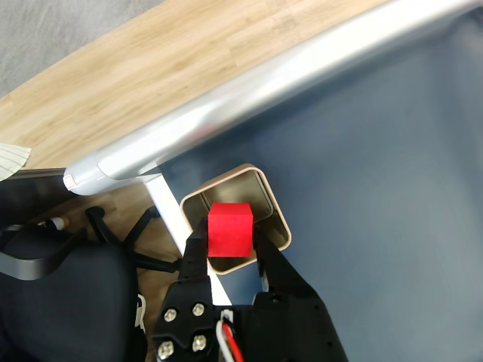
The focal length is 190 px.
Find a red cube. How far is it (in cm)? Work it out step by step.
Location: (230, 220)
Edge pixels: (207, 230), (252, 230)
Size in pixels = 252 - 207 = 45 px
Actual size ≈ 3.3 cm
Distance from the camera = focal length × actual size / size in pixels = 190 × 3.3 / 45 = 13.9 cm
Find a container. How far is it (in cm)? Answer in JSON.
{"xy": [244, 184], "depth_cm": 20.8}
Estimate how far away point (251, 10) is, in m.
0.843
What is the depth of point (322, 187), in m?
0.214
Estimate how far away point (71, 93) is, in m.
0.941
